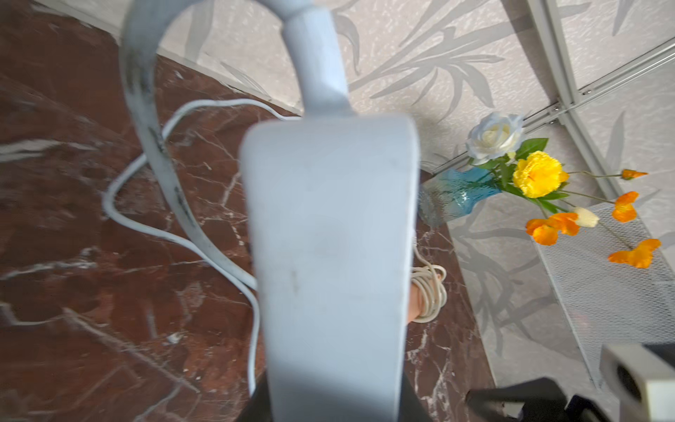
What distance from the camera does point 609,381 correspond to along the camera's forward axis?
6.48 inches

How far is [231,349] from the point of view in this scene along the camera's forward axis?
0.914 feet

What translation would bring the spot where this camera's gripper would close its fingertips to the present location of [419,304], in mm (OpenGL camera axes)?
(159, -118, -357)

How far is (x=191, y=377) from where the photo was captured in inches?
9.73

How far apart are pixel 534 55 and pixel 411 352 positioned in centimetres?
64.2

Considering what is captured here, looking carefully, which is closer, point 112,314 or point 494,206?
point 112,314

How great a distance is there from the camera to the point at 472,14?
0.41m

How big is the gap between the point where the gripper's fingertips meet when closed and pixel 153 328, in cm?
24.5

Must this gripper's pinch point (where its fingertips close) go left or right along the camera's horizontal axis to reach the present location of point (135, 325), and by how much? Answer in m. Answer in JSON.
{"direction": "left", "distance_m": 0.199}

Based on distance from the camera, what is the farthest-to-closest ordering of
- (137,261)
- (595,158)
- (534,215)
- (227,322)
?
1. (534,215)
2. (595,158)
3. (227,322)
4. (137,261)

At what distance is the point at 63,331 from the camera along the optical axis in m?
0.20

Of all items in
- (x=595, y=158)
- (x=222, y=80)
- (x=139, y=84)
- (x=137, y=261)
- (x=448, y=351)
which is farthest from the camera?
(x=595, y=158)

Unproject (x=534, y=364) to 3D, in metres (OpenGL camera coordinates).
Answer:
(0.548, -0.399, -0.651)

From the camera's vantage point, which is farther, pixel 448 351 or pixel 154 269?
pixel 448 351

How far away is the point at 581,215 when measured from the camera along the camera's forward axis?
480mm

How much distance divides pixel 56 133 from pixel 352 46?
1.379ft

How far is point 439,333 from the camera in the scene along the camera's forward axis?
1.800 feet

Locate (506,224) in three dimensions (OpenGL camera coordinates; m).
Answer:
(0.533, -0.042, -0.738)

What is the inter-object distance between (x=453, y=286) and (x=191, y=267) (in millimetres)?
650

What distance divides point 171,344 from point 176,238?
0.11m

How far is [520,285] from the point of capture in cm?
69.5

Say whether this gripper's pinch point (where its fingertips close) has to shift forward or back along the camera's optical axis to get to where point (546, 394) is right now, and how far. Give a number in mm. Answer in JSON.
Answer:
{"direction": "forward", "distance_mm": 111}

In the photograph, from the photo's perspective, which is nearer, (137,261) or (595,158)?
(137,261)

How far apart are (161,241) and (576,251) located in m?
0.87

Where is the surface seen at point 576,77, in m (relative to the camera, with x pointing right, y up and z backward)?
(0.596, 0.307, -0.583)

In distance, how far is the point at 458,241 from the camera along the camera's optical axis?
0.84m

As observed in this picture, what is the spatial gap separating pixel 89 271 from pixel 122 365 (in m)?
0.09
